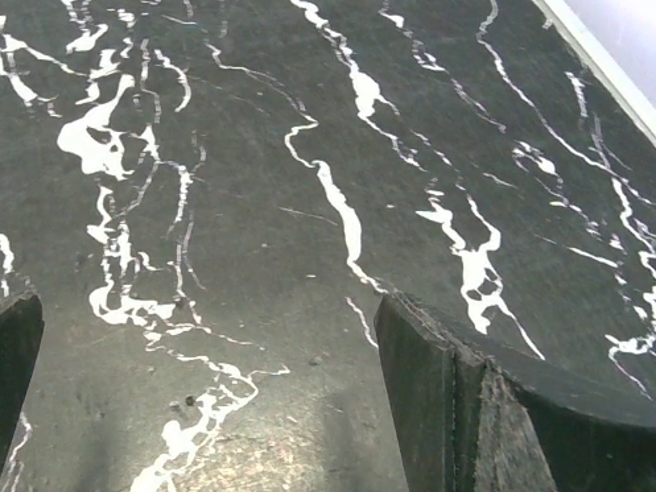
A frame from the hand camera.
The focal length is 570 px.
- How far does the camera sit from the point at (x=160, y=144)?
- It's roughly 24.0cm from the lens.
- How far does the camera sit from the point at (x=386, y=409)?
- It's roughly 20.1cm from the lens.
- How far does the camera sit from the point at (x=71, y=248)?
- It's roughly 21.0cm from the lens.
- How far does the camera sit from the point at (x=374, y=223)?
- It's roughly 23.6cm from the lens.
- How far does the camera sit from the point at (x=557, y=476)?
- It's roughly 7.5cm from the lens.
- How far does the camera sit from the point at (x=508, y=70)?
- It's roughly 28.9cm from the lens.
